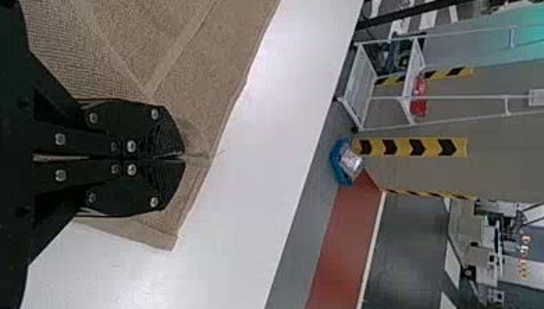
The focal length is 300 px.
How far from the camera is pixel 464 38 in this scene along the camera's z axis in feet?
7.31

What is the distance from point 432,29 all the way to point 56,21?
111.45 inches

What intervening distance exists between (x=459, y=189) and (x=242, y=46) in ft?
8.18

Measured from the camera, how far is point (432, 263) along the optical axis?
4.63m

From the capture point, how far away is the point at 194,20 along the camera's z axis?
317 mm

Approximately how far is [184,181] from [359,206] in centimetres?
241.5

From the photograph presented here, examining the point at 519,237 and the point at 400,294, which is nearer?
the point at 400,294

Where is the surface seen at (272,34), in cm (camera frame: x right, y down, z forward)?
(0.0, -16.3, 41.0)

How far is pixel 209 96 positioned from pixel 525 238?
507.32 inches

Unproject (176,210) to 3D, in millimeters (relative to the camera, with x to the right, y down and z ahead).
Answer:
(-95, 56, 303)

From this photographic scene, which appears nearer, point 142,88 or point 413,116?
point 142,88

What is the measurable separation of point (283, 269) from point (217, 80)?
1.58 m

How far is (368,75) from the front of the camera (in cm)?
240.2

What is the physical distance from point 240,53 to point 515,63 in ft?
7.77

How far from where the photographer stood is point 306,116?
47.4 cm

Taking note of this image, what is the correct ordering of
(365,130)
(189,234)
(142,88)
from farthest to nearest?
(365,130) → (189,234) → (142,88)

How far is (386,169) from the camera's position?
96.60 inches

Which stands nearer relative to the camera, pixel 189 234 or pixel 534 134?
pixel 189 234

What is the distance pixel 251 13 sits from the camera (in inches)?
14.89

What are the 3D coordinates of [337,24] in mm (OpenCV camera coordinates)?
(119, -236, 542)

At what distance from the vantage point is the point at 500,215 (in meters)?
7.88

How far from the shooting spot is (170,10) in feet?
0.97

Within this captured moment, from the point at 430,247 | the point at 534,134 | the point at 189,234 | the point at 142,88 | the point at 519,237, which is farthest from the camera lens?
the point at 519,237
